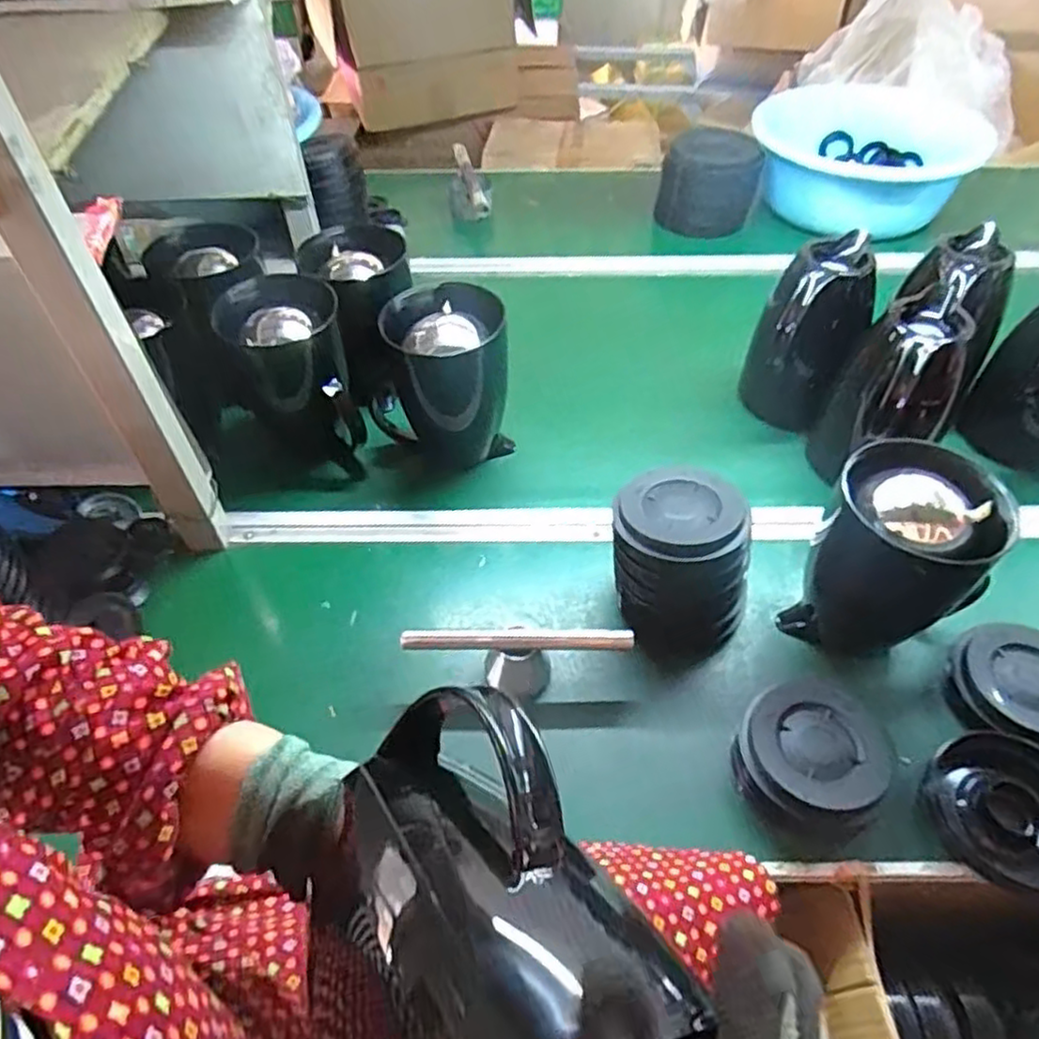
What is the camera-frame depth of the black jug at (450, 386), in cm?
79.0
